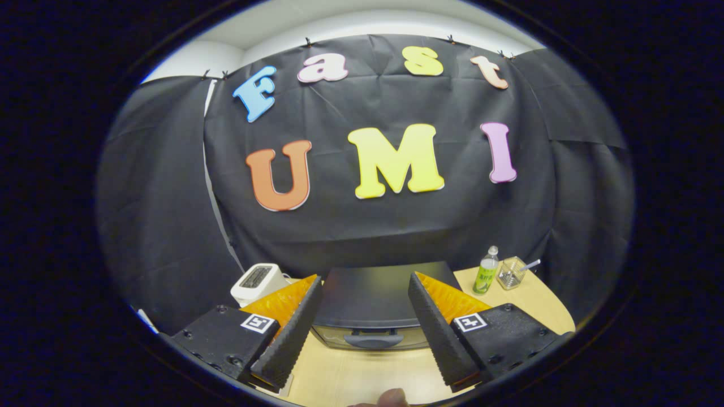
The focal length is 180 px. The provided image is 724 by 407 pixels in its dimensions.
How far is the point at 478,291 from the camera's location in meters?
0.47

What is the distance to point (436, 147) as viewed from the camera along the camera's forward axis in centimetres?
65.1

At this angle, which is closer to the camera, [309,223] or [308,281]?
[308,281]

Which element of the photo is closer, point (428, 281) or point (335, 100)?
point (428, 281)

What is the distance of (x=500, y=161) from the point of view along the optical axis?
2.089 feet

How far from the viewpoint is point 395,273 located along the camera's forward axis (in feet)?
1.47

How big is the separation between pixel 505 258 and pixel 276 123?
1.38m

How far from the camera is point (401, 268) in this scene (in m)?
0.46

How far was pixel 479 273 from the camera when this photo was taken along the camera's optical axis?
46.9cm

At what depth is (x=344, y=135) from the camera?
64.8 cm

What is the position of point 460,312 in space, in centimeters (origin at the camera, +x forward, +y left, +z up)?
(7.8, -5.5, -7.2)

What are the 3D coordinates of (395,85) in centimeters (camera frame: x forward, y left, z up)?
(60.2, -11.9, 59.2)

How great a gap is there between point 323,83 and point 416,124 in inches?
17.68

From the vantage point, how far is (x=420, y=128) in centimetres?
63.5

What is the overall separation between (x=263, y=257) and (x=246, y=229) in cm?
18.2

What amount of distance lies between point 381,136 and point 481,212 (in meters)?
0.57

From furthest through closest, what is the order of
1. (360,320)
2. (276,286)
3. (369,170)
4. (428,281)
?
(369,170)
(276,286)
(360,320)
(428,281)

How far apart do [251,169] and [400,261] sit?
2.601ft

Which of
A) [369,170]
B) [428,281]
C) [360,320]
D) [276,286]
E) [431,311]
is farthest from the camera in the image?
[369,170]

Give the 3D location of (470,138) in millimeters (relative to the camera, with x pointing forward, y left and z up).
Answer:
(638, -445, 335)

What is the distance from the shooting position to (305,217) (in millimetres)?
707

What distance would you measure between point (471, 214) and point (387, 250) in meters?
0.41

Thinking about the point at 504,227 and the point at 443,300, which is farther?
the point at 504,227
